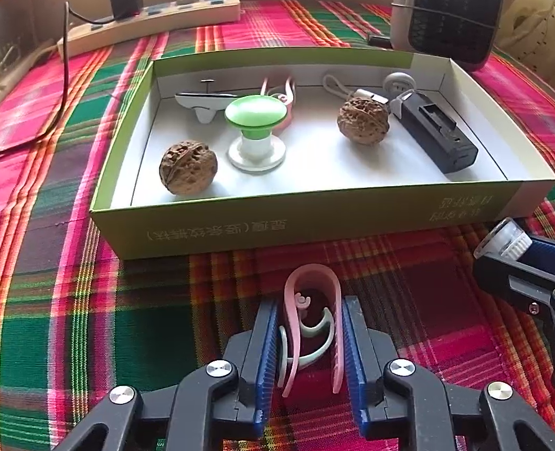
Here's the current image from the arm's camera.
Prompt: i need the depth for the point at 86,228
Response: 15.6 cm

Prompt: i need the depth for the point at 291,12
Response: 38.5 cm

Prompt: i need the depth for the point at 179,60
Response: 20.4 cm

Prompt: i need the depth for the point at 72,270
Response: 14.0 cm

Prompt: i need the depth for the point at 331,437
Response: 9.9 cm

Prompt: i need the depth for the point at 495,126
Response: 18.1 cm

